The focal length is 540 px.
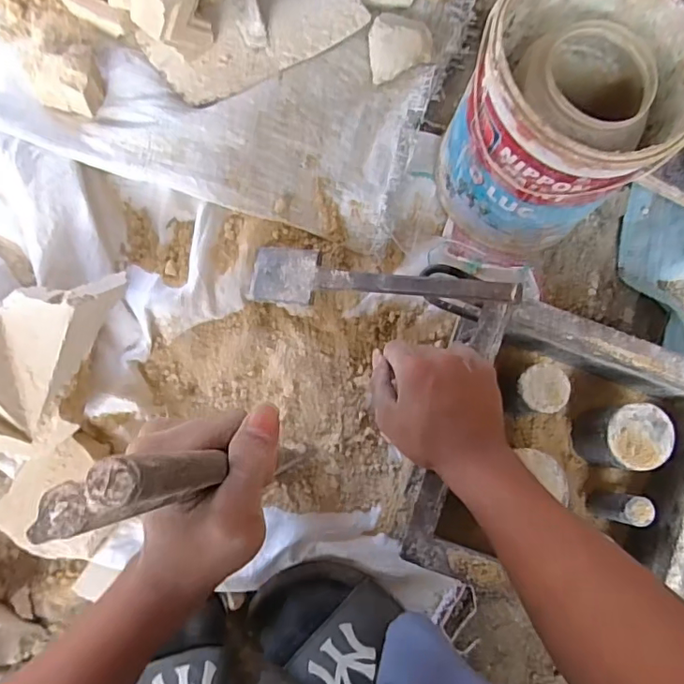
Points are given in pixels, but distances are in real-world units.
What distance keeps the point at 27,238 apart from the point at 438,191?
419 mm

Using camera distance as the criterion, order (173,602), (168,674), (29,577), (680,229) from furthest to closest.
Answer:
(680,229), (29,577), (168,674), (173,602)

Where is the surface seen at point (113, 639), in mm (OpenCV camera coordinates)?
(-116, 152, 268)

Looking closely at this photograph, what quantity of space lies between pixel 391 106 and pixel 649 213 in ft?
1.024

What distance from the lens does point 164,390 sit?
0.568 metres

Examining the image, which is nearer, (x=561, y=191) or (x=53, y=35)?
(x=561, y=191)

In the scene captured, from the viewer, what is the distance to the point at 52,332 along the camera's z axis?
46.8 cm

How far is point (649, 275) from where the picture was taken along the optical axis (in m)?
0.592

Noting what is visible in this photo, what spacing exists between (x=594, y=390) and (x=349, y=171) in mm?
344

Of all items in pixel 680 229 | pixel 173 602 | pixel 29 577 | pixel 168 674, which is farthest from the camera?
pixel 680 229

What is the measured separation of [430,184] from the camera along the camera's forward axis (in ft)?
2.026

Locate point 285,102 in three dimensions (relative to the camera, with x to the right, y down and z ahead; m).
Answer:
(-0.059, -0.251, 0.604)

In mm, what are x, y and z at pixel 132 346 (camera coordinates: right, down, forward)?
(-212, 6, 561)

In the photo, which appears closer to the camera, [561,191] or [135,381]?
[561,191]

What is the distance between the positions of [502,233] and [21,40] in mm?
538

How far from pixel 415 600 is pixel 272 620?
14.5 cm

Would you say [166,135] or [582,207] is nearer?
[582,207]

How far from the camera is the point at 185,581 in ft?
0.903

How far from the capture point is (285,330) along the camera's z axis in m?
0.589

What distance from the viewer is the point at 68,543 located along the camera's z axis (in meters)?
0.491

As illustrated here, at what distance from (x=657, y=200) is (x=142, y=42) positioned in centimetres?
59.1

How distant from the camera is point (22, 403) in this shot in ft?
1.556

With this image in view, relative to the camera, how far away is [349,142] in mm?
608
